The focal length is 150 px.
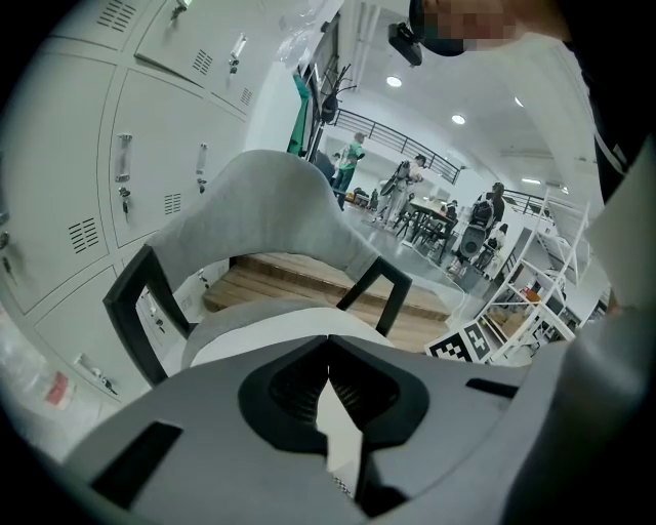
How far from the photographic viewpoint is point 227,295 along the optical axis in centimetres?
76.1

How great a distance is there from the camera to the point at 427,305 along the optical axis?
119.0 cm

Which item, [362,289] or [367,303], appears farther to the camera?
[367,303]

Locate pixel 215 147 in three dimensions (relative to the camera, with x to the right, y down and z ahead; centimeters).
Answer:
(-42.6, -43.5, 44.2)

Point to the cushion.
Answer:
[278,332]

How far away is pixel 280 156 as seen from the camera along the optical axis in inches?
13.83

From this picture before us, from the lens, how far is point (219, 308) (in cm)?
71.3

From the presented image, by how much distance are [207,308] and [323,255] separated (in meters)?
0.758

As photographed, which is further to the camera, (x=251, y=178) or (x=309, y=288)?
(x=309, y=288)

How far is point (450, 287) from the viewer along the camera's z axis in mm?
1419

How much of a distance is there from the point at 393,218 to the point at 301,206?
10.075 ft

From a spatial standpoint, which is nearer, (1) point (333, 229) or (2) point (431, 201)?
(1) point (333, 229)

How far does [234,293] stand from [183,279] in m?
0.624

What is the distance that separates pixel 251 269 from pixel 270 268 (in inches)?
5.35

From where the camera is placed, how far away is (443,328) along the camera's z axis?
3.693 ft

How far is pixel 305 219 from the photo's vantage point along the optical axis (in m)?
0.433

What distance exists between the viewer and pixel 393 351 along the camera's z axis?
76 mm

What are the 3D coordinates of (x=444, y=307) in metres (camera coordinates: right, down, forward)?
(1.115, 0.447, 1.233)
